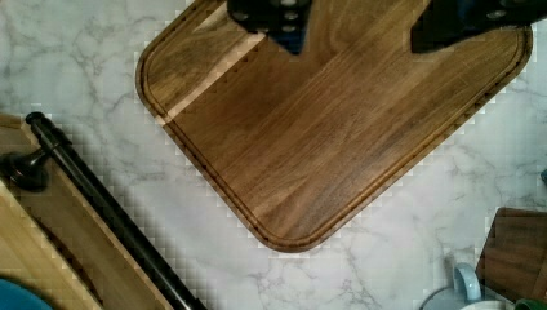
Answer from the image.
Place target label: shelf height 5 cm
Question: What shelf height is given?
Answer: 5 cm

Question: Please determine how far apart pixel [378, 44] and the brown tray near [329, 122] are.
Answer: 10.5 cm

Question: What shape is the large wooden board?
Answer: Rectangular with rounded corners

Question: Guess how far the brown tray near [329, 122] is from the lens.
Answer: 45.3 cm

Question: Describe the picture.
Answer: A robot gripper is seen above a grooved wooden board on a white and grey marbled surface, with other items partly visible at the edges.

Question: Give the 3D distance separating pixel [327, 239] and pixel [27, 41].
Answer: 45.5 cm

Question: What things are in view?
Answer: A wooden board, a wooden item with a black bar handle, part of a blue round item, a light blue mug, a dark brown wooden piece and the dark gripper fingers are in view on a marbled surface.

